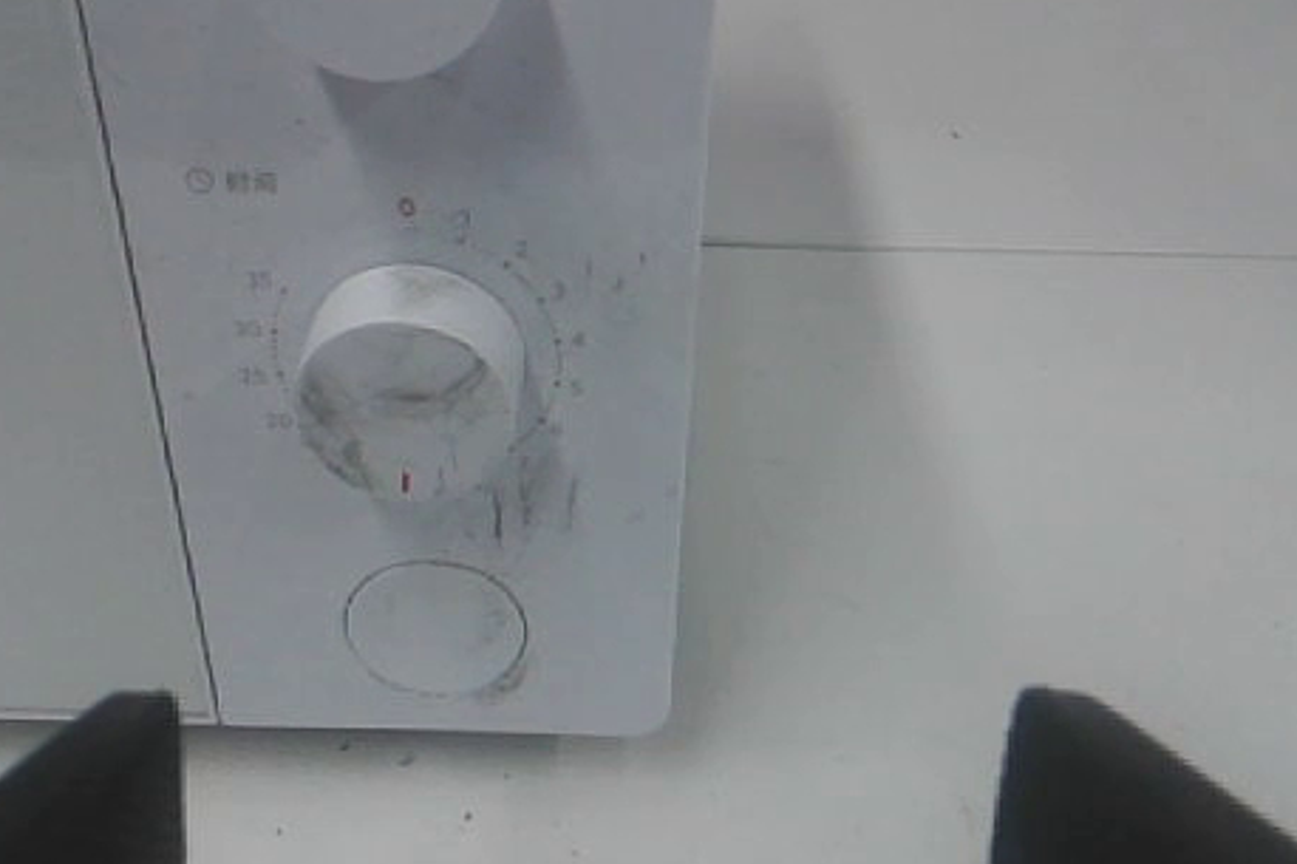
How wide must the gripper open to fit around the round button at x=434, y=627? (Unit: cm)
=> 3.5 centimeters
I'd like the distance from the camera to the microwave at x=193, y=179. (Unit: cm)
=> 22.5 centimeters
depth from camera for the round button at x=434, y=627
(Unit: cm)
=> 27.7 centimeters
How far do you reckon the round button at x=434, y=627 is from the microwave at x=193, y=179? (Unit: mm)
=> 100 millimeters
